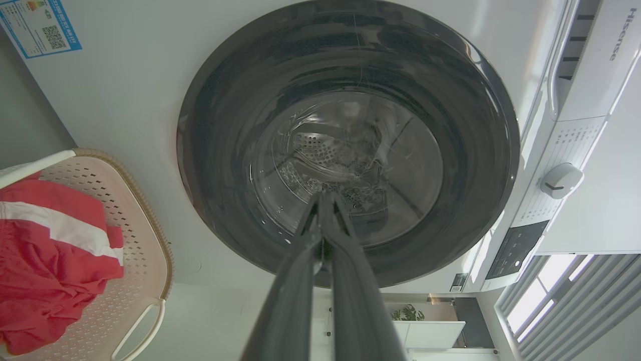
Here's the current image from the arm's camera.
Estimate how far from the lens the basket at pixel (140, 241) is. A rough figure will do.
42cm
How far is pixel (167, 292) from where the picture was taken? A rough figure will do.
43cm
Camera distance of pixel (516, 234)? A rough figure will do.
44cm
